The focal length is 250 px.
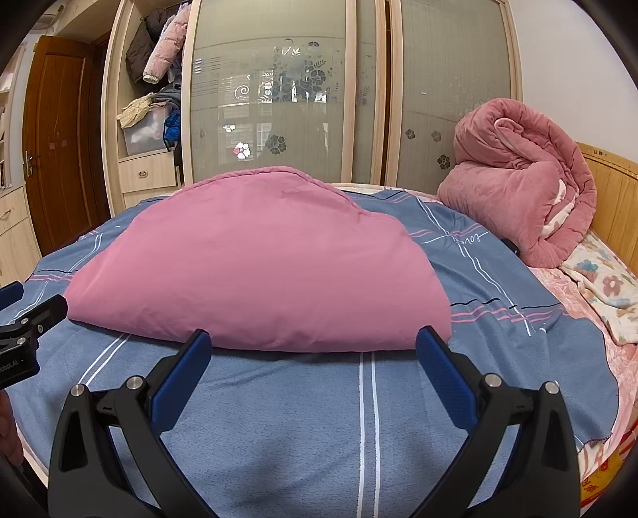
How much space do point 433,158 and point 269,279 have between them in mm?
1158

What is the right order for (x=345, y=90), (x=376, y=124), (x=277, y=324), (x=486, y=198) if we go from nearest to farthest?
(x=277, y=324)
(x=486, y=198)
(x=345, y=90)
(x=376, y=124)

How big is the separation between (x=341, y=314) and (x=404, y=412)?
11.7cm

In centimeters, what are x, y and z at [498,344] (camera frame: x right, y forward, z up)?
(23.4, 23.6, -10.7)

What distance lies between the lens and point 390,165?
107.3 cm

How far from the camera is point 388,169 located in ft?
3.551

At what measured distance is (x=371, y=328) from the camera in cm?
23.3

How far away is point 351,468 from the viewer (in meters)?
0.141

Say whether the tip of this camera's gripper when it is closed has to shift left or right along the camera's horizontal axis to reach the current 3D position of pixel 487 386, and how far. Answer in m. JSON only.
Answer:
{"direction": "right", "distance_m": 0.056}

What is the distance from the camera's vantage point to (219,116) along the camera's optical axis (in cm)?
93.3

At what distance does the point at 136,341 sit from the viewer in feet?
0.777

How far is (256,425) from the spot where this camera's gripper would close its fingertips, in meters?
0.128

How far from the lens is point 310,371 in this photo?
237mm

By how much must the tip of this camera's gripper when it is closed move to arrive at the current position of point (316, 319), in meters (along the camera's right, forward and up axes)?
(-0.001, 0.099, -0.020)

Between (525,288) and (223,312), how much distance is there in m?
0.529

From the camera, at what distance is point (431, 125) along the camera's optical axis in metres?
0.969

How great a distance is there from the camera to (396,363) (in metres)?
0.243

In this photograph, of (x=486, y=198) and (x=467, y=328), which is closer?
(x=467, y=328)

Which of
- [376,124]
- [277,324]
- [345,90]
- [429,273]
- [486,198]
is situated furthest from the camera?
[376,124]

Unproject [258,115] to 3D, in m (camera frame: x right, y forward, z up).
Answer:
(-0.253, 0.947, 0.649)

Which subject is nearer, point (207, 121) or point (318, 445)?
point (318, 445)

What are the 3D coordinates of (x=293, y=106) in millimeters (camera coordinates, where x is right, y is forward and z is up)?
(-96, 935, 684)

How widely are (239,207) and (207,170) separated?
91.8 cm

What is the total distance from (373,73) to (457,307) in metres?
1.092

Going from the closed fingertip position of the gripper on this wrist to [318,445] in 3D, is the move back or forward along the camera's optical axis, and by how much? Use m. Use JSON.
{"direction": "forward", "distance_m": 0.032}

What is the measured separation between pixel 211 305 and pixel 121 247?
0.704 ft

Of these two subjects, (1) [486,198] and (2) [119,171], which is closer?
(1) [486,198]
